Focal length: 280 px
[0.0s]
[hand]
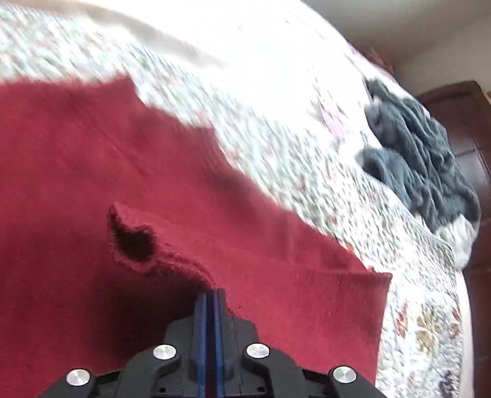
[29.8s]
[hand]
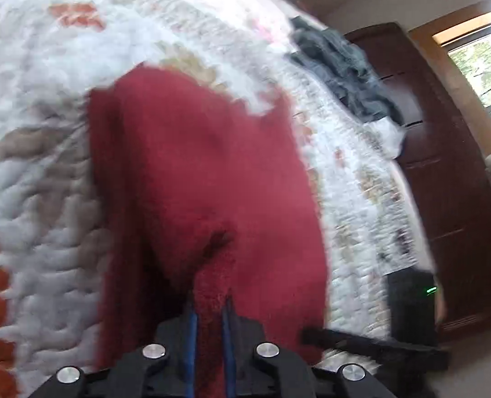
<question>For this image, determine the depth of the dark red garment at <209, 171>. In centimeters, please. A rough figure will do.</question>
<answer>approx. 18cm</answer>
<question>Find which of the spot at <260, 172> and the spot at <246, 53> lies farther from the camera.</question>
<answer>the spot at <246, 53></answer>
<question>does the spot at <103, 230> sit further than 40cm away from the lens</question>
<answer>no</answer>
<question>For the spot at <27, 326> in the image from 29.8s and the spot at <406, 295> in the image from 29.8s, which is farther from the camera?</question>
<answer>the spot at <406, 295> in the image from 29.8s</answer>
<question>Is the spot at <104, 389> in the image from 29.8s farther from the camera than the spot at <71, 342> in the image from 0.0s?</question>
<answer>no</answer>
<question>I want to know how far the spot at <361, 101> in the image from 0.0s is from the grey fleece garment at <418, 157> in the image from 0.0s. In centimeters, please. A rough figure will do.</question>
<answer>approx. 23cm</answer>
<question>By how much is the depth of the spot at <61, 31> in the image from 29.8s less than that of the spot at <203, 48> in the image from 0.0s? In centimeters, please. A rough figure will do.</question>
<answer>16cm</answer>
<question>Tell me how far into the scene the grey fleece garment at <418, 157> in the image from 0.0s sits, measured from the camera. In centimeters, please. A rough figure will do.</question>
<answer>approx. 69cm</answer>
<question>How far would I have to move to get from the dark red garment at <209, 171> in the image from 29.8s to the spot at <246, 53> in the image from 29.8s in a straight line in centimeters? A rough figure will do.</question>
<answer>approx. 43cm</answer>
